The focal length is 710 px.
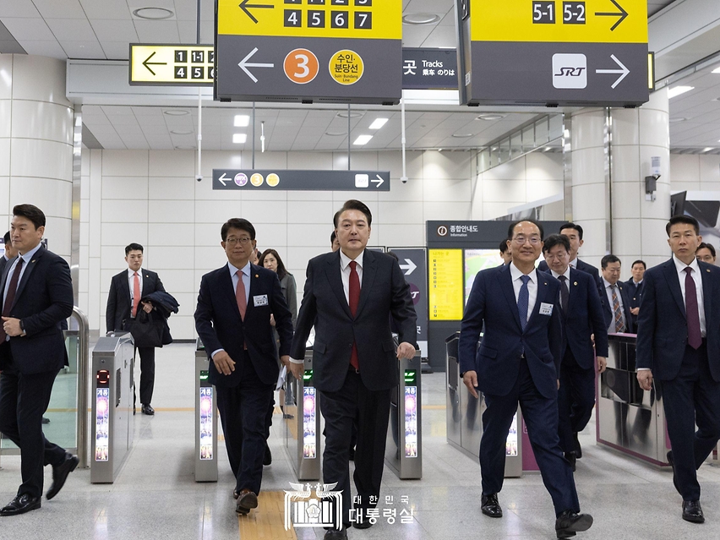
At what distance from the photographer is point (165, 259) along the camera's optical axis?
692 inches

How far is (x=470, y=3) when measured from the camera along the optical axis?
4.67 metres

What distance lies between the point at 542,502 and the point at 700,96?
11612 millimetres

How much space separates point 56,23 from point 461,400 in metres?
7.26

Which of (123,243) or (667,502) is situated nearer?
(667,502)

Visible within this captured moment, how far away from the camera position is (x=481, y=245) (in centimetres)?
1197

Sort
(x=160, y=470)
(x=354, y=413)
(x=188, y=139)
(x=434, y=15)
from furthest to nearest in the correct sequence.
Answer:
(x=188, y=139), (x=434, y=15), (x=160, y=470), (x=354, y=413)

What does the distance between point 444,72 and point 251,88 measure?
1834 millimetres

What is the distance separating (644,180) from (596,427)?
6.24 m

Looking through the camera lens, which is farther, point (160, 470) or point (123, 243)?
point (123, 243)

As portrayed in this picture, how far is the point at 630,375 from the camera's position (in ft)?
18.0

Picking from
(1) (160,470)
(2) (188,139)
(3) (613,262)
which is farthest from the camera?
(2) (188,139)

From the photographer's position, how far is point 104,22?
915cm

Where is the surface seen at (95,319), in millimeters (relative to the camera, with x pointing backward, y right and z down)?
(-16910, -6393, 1203)

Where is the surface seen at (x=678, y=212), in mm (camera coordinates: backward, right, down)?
(-12337, 5522, -998)

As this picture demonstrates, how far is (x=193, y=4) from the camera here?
340 inches

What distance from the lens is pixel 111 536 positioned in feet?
11.6

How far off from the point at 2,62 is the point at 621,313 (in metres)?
9.04

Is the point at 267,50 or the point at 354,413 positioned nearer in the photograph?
the point at 354,413

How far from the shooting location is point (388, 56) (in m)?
4.84

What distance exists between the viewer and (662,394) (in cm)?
406

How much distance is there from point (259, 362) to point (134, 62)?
12.1ft

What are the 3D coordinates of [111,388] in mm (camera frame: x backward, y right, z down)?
(-4691, -1666, 792)
